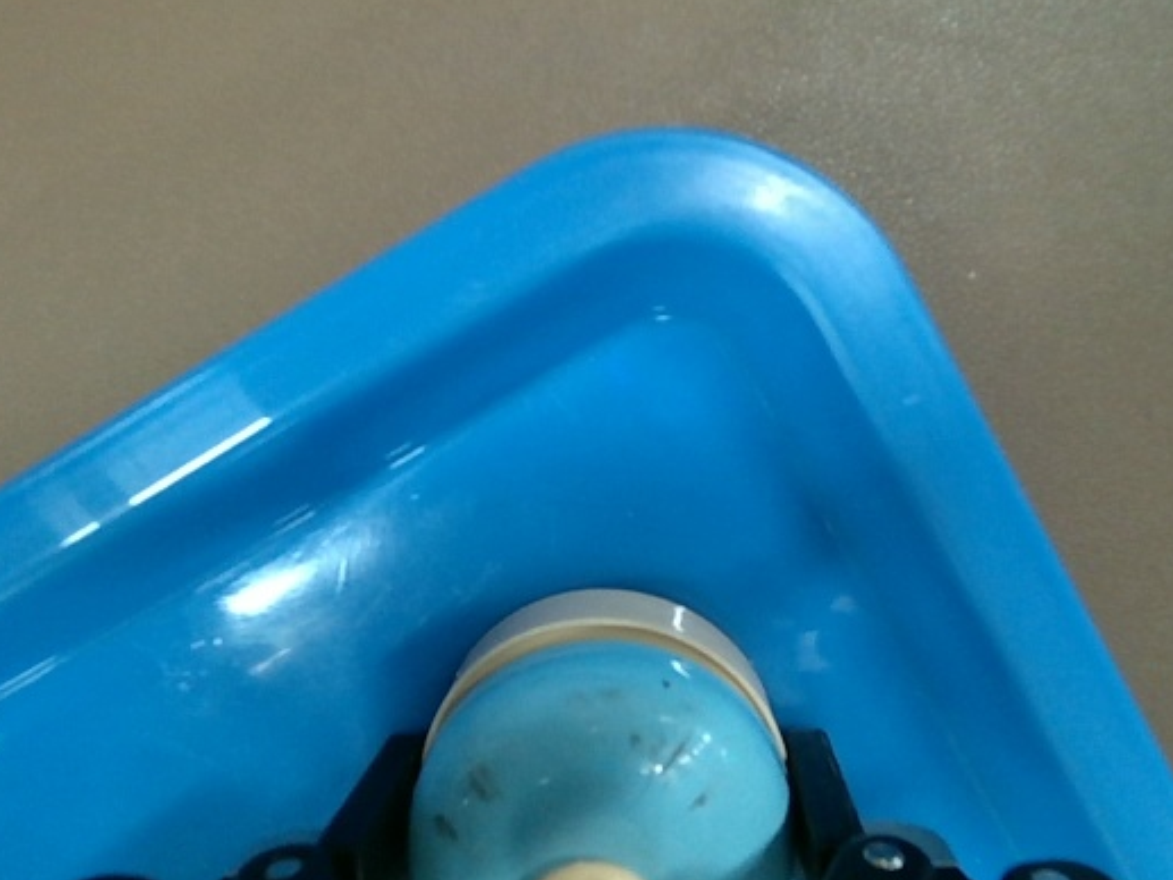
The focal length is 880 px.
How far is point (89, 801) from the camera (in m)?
0.157
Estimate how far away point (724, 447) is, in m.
0.149
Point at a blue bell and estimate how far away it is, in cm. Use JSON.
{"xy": [604, 797], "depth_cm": 11.4}
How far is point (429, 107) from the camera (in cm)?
14.6
